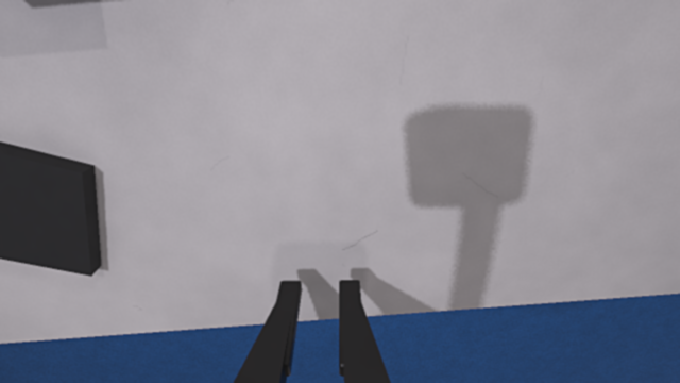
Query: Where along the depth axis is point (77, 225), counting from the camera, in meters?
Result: 0.125
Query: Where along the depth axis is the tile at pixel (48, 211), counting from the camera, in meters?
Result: 0.121
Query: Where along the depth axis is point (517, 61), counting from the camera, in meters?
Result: 0.105
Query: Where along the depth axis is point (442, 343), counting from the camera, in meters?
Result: 1.461
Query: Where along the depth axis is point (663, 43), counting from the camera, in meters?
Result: 0.103
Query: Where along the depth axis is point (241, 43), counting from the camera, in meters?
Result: 0.100
